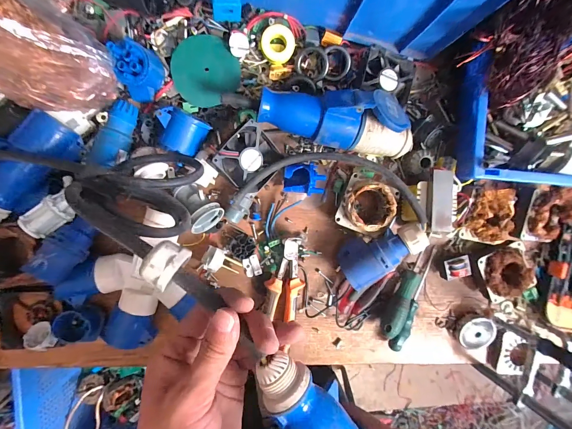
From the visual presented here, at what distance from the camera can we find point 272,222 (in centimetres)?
44.5

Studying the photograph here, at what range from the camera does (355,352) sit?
49.0cm

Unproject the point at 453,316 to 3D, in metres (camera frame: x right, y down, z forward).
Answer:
(0.290, 0.176, 0.505)

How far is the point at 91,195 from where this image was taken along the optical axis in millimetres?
296

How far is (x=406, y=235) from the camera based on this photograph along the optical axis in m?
0.405

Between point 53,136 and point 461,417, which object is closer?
point 53,136

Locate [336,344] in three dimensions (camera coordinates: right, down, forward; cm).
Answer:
(8.4, 21.4, 48.3)

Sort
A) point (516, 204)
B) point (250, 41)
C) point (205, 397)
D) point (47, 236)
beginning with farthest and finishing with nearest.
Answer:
point (516, 204) → point (250, 41) → point (47, 236) → point (205, 397)

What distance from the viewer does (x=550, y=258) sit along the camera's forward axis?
19.79 inches

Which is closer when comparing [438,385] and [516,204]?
[516,204]

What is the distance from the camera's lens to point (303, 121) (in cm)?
38.6

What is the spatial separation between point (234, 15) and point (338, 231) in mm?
343

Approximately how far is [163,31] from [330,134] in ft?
0.868

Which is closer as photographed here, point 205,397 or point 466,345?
point 205,397

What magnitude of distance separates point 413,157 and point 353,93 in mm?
144

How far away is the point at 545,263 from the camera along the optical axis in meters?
0.510

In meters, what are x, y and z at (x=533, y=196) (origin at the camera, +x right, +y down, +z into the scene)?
(0.389, -0.028, 0.459)

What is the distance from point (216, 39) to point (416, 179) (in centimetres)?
36.3

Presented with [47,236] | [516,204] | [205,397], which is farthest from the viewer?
[516,204]

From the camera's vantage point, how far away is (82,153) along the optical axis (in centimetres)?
36.9

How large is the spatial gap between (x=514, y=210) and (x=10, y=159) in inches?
27.02

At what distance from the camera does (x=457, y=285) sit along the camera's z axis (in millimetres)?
508

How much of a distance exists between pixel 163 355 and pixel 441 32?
488 millimetres
